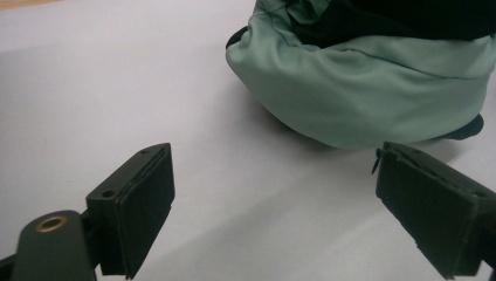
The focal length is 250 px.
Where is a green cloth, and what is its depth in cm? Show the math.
Position in the image: (369, 90)
Endpoints: (341, 147), (365, 37)
Apparent size = √((365 - 341)² + (147 - 37)²) = 113 px
Physical size ≈ 5.9 cm
Distance = focal length · physical size / apparent size = 250 · 5.9 / 113 = 13.1 cm
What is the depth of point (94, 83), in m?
0.21
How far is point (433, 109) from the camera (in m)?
0.13
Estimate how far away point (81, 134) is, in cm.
18.0
